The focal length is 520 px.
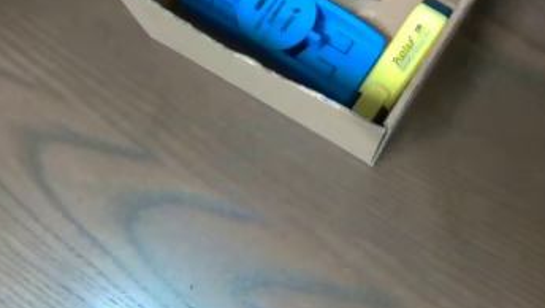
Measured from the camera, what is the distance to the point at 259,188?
0.362 metres

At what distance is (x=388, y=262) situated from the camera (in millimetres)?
342

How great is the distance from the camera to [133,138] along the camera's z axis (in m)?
0.379

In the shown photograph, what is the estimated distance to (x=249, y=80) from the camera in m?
0.327

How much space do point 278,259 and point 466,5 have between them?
0.633ft

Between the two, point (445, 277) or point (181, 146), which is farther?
point (181, 146)

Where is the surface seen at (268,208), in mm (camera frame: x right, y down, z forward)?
(-3, 39, 358)

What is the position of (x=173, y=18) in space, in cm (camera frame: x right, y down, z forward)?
(-5.5, -7.4, 29.0)

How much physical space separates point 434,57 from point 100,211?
0.248 meters

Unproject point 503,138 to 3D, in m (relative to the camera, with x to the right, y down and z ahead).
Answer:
(0.156, -0.010, 0.353)

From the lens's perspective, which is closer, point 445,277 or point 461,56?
point 445,277

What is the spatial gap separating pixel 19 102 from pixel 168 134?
123mm

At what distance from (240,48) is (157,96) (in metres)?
0.071

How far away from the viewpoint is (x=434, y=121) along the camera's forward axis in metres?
0.360

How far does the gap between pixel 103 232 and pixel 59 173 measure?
5.7 cm

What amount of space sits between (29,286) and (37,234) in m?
0.038

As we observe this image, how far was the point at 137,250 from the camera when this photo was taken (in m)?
0.361

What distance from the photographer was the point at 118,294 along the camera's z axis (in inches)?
14.00

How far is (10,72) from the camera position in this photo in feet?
1.315

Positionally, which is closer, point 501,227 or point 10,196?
point 501,227

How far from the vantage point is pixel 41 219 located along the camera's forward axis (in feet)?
1.224
